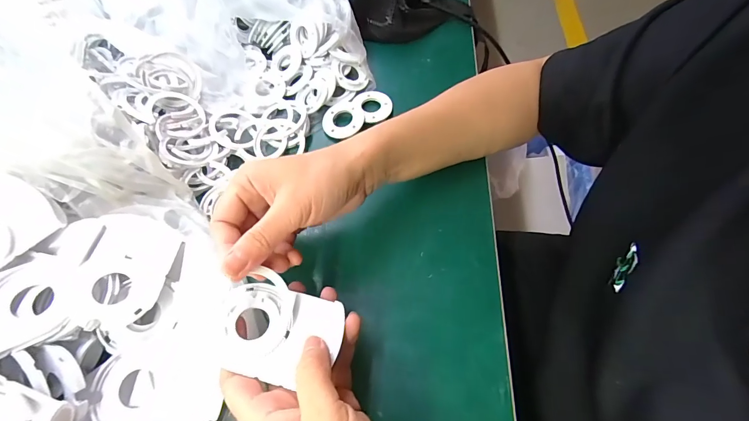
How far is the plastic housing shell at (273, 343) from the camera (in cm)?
23.6
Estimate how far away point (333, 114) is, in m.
0.39
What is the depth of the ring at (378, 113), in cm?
40.0
